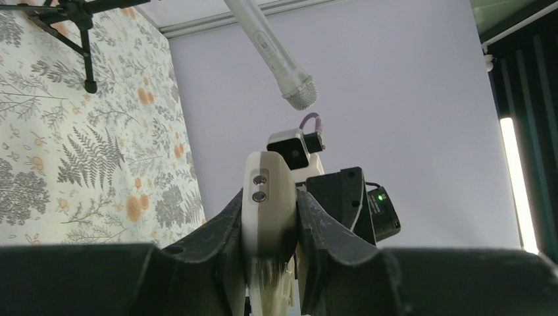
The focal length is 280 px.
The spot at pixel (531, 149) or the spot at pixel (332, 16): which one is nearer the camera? the spot at pixel (332, 16)
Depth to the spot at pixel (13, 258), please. 3.3 cm
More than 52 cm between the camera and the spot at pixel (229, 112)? yes
